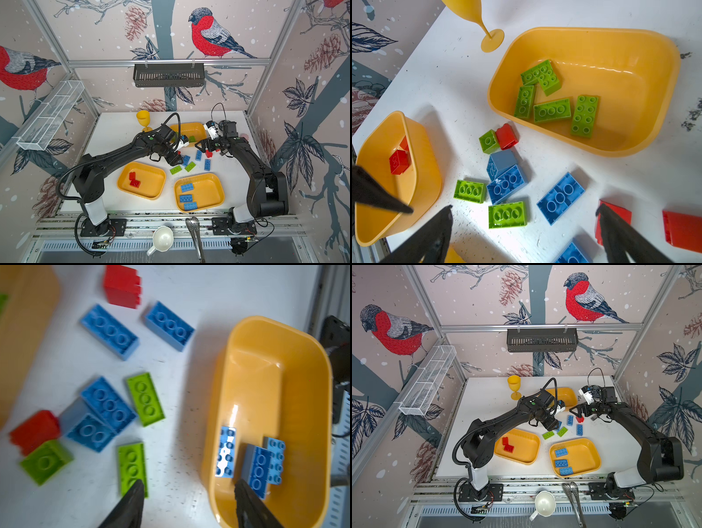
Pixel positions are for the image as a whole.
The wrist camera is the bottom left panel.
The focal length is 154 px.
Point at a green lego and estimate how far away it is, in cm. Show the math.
Pixel: (132, 466)
Edges: (118, 472), (145, 469)
Size in pixels = sqrt((145 - 118)^2 + (472 - 469)^2) = 27 px
True size ≈ 3.2 cm
Depth = focal length * true size / size in pixels = 154 * 3.2 / 27 = 18.3 cm
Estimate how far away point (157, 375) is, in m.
0.224
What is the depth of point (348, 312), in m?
0.336
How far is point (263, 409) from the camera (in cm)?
25.7
